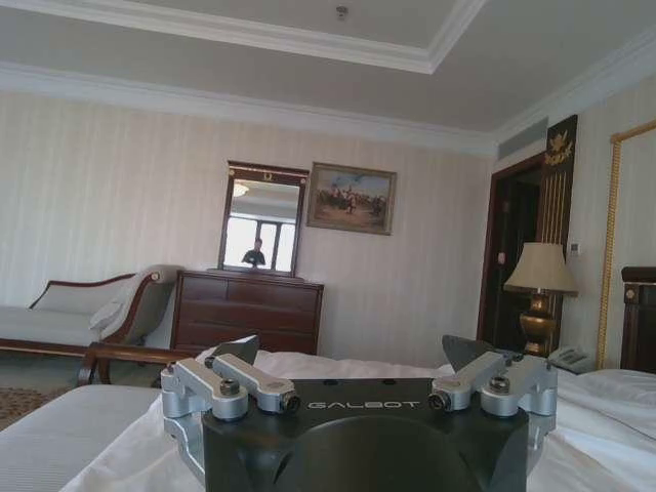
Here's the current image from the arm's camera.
the spot at pixel (509, 24)/the spot at pixel (166, 224) farther from lens: the spot at pixel (166, 224)
the spot at pixel (354, 289) z-depth: 362 cm
est. distance the spot at pixel (469, 192) to the spot at pixel (509, 24): 173 cm
point-to-point distance the spot at pixel (354, 289)–the spot at pixel (188, 85): 224 cm
real distance the spot at pixel (544, 135) to the spot at pixel (499, 122): 58 cm
camera-to-spot at pixel (499, 122) distance: 349 cm
the spot at pixel (469, 192) camera distance: 376 cm
the spot at pixel (544, 135) distance from viewpoint: 299 cm
